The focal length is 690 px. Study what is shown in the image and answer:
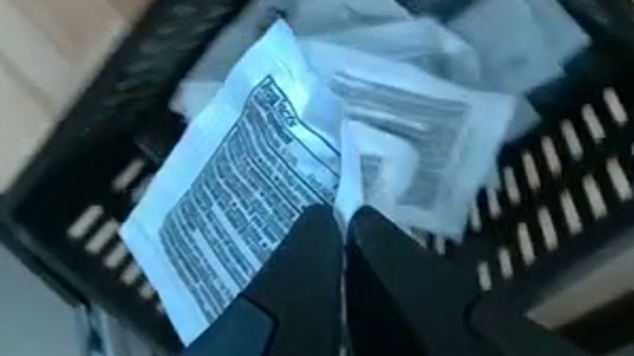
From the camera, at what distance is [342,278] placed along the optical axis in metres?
0.09

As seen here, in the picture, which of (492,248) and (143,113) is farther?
(143,113)

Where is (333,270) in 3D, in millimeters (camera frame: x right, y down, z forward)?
(2, 11, 84)

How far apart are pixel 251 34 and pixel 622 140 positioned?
10.2 centimetres

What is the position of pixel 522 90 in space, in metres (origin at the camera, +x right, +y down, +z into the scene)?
(0.054, -0.023, 0.185)

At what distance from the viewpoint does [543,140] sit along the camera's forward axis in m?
0.20

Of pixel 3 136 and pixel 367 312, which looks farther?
pixel 3 136

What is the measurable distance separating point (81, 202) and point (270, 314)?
0.497 feet

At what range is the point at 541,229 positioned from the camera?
0.18 meters

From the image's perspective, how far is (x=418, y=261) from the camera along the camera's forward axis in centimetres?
8.7

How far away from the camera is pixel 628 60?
0.18 meters

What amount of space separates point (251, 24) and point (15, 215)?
8.5cm

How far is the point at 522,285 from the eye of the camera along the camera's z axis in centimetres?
16.9

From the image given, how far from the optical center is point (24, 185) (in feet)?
0.61

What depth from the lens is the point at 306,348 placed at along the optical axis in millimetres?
66

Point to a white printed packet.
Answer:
(234,198)

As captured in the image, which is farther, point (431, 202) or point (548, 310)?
point (548, 310)

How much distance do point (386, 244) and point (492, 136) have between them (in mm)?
89
